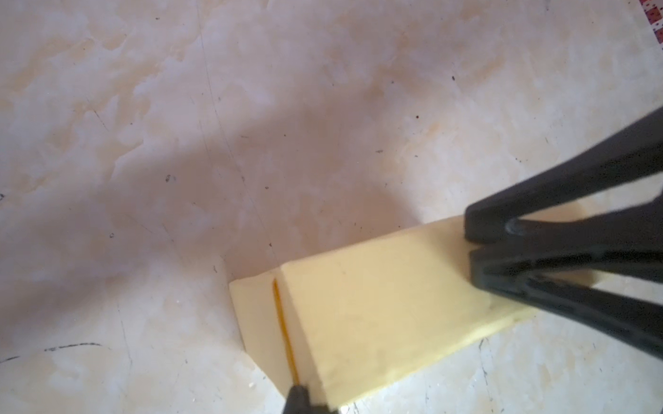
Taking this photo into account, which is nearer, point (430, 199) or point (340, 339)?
point (340, 339)

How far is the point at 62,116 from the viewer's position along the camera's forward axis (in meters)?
0.164

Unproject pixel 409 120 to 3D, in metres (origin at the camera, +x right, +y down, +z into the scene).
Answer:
(0.062, -0.065, 0.267)

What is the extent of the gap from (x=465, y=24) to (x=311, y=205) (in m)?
0.230

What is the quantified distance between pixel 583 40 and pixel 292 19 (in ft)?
1.177

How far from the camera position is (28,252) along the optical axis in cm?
14.8

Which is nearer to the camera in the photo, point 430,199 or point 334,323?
point 334,323

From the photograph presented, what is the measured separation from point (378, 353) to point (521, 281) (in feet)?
0.171

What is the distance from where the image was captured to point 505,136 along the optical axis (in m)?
0.313

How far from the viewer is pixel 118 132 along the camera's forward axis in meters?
0.174

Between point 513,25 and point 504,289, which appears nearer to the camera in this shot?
point 504,289

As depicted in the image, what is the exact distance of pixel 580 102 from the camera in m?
0.374

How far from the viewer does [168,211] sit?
7.03 inches

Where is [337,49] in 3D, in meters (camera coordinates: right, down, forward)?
(0.003, -0.111, 0.248)

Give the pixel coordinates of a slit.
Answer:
(284, 330)

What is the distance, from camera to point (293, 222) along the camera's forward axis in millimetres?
210

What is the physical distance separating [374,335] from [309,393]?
2.3 cm

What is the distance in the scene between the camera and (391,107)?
0.261 m
